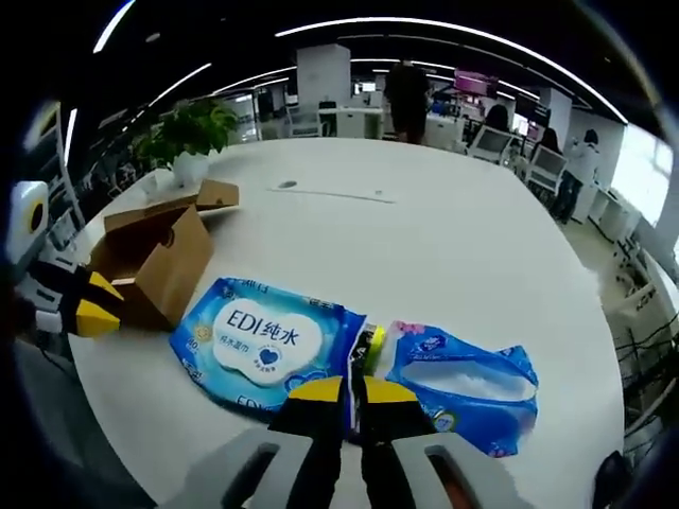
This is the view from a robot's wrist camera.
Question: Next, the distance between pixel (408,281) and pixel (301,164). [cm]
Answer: about 52.0 centimeters

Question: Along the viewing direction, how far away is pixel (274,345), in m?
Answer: about 0.172 meters

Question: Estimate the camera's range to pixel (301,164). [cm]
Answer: about 60.4 centimeters

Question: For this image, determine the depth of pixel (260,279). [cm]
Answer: about 26.9 centimeters

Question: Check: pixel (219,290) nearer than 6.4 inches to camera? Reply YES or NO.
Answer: NO

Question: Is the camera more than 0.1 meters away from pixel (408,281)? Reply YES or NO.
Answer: YES

